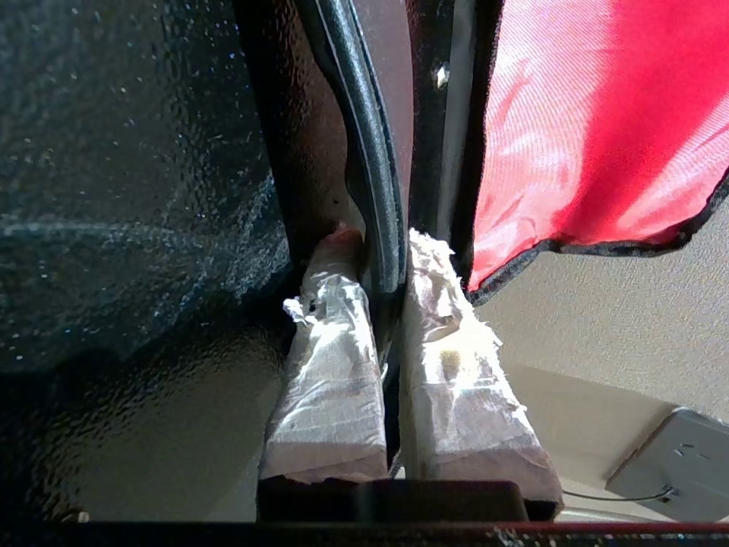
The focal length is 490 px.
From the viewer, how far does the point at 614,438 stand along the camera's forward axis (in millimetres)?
493

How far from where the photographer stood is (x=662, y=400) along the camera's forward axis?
0.430 m

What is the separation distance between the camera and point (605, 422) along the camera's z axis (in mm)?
484

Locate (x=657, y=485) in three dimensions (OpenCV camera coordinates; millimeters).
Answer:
(290, 211, 499)

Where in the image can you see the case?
[38,191]

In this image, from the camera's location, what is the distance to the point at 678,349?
1.272ft

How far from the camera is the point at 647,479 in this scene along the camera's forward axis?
1.637 feet

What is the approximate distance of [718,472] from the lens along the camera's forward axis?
442 mm

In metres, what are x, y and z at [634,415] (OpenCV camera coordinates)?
(0.245, 0.130, 0.459)

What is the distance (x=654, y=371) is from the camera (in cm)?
41.4

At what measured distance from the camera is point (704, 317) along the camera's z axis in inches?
14.14
